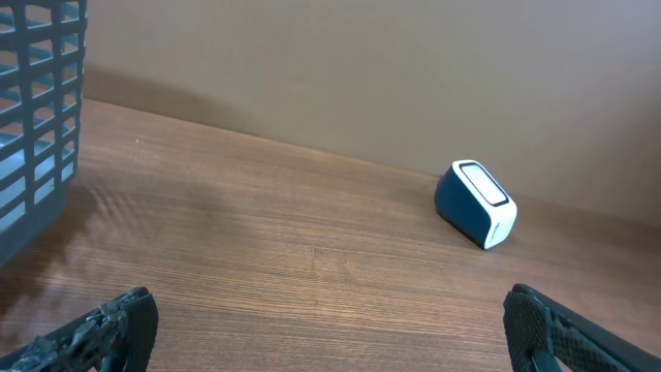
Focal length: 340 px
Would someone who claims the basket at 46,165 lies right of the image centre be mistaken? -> yes
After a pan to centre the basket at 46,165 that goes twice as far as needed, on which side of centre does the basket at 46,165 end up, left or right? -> right
